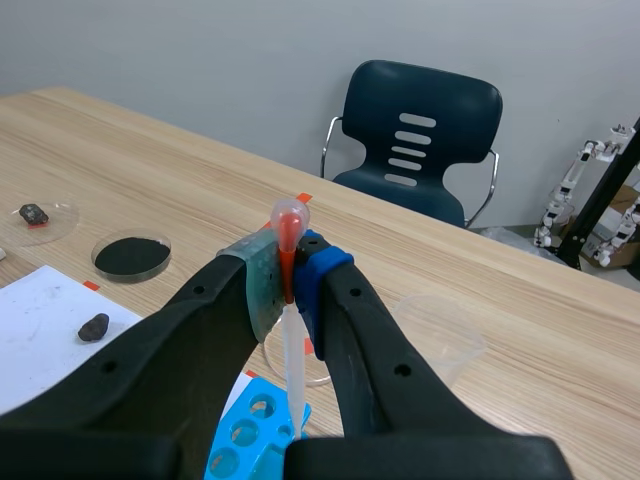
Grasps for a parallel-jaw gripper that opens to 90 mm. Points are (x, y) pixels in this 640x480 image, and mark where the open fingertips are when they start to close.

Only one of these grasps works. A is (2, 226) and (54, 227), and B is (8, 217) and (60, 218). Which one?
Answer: B

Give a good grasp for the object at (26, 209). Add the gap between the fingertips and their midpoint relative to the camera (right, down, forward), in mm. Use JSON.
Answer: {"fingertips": [[11, 213], [57, 224]], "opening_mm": 66, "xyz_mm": [-378, -25, 500]}

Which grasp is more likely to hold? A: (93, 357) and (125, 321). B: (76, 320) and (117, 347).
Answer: B

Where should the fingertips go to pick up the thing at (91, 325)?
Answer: [[88, 318], [107, 348]]

